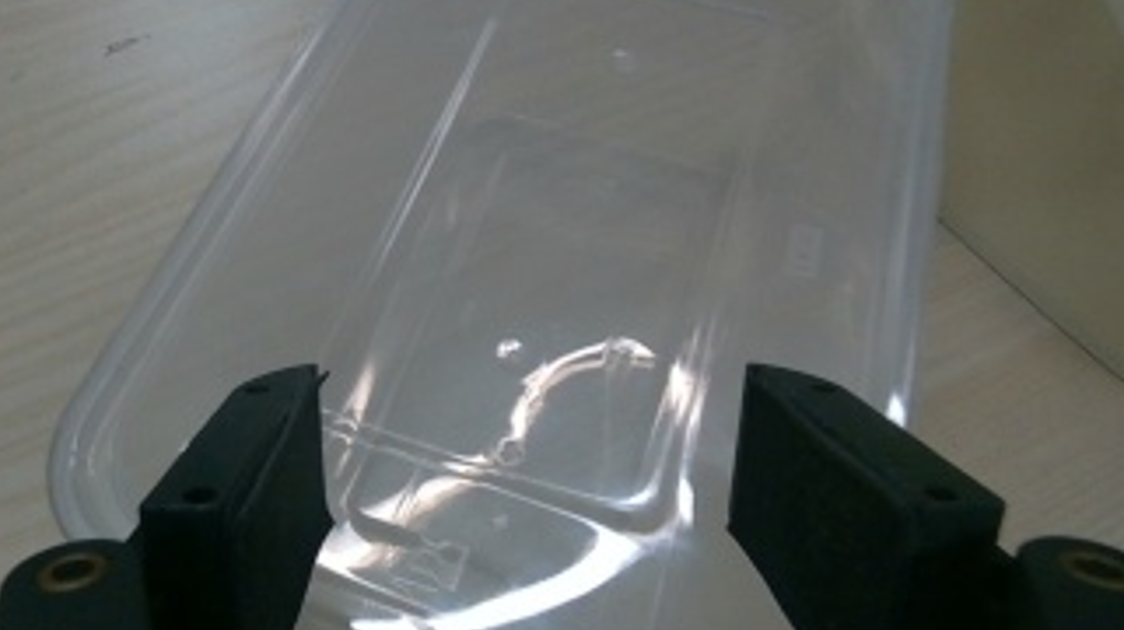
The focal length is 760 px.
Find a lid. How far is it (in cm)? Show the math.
Position in the image: (572, 194)
Opposite edges: (152, 282), (908, 384)
Apparent size = √((908 - 152)² + (384 - 282)²) = 763 px
Actual size ≈ 19.6 cm
Distance = focal length × actual size / apparent size = 760 × 19.6 / 763 = 19.5 cm
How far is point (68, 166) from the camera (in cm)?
21.9
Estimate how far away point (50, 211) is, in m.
0.21
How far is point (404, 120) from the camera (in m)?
0.23
